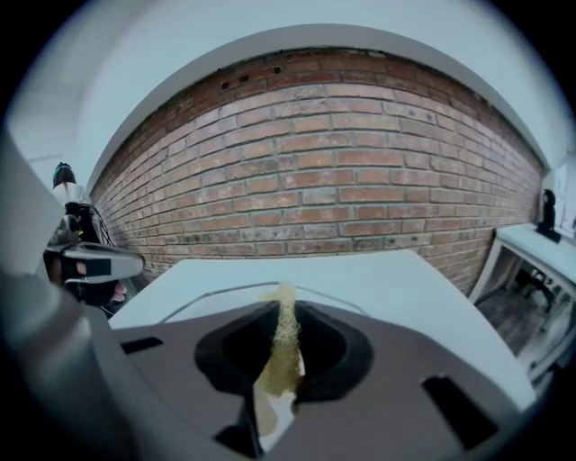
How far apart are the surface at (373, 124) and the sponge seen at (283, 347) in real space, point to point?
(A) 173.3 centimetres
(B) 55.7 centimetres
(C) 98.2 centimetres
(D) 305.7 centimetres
(B)
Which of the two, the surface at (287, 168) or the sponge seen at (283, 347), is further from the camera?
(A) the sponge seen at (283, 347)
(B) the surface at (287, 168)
(B)
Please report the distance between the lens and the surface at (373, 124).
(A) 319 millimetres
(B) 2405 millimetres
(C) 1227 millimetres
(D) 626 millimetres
(A)
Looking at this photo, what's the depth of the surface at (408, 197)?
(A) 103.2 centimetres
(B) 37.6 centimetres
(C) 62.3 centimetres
(B)
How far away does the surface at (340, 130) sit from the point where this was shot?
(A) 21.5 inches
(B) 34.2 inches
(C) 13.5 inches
(C)
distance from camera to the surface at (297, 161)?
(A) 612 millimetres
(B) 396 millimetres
(B)
